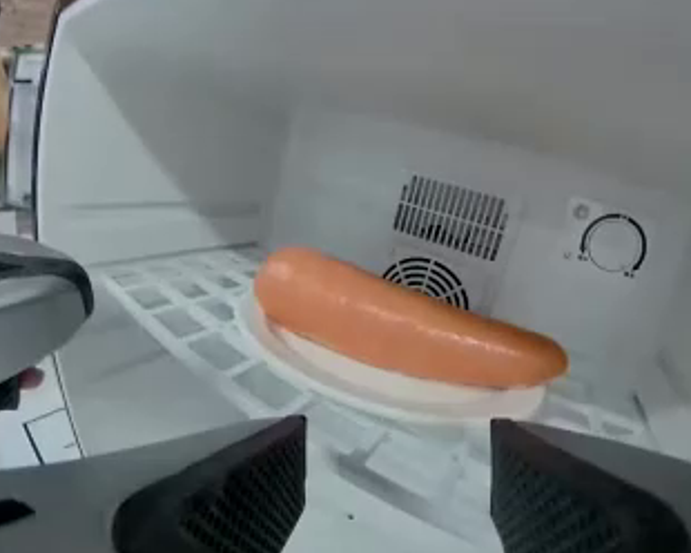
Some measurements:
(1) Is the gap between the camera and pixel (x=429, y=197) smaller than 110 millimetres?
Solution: No
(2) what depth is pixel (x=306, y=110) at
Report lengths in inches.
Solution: Its depth is about 10.7 inches.
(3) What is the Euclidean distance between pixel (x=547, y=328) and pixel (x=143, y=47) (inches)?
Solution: It comes to 11.7 inches.
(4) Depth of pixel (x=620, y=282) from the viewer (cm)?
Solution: Pixel (x=620, y=282) sits about 17.5 centimetres away.
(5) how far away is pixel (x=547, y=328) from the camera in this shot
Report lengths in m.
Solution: 0.208 metres.
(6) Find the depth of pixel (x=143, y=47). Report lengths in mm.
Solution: The camera is 142 millimetres from pixel (x=143, y=47).
